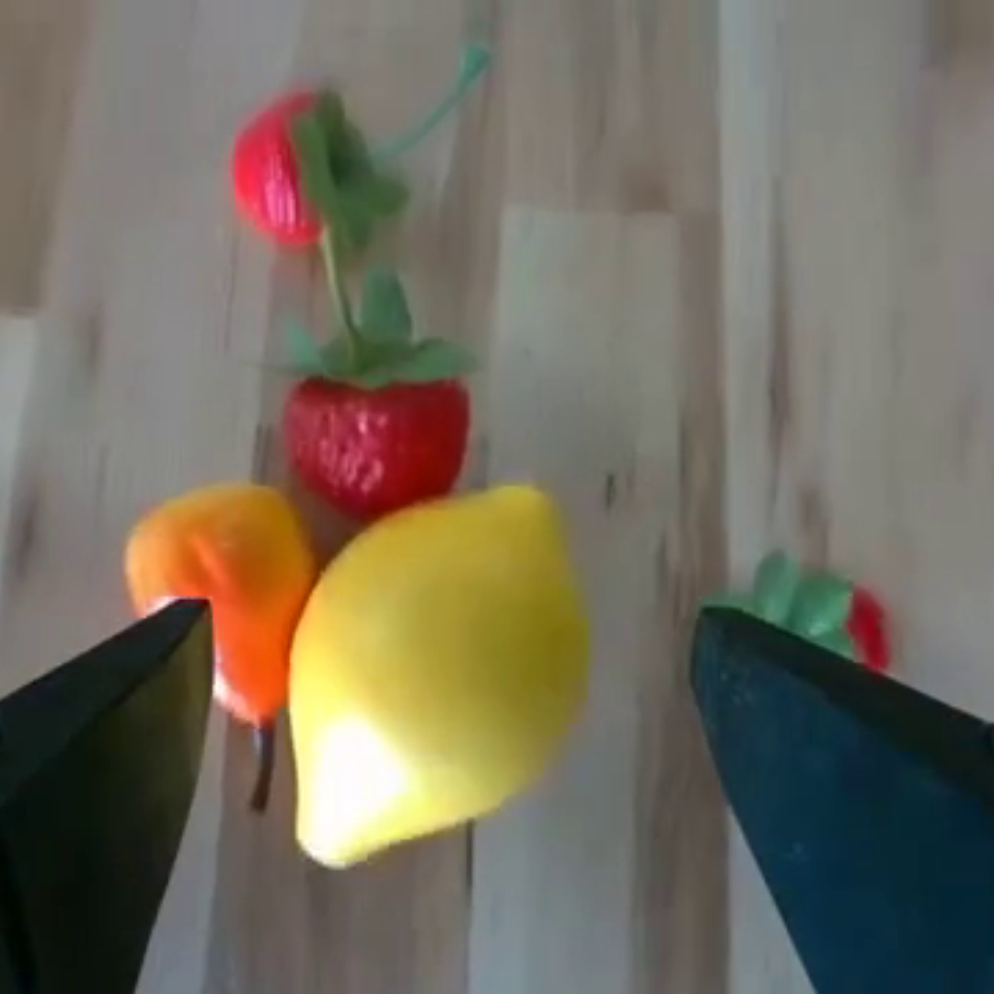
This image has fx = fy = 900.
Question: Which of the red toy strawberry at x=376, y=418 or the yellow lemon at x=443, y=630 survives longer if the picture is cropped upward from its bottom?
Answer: The red toy strawberry.

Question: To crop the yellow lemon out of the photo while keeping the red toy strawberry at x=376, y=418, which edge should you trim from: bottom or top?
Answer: Bottom.

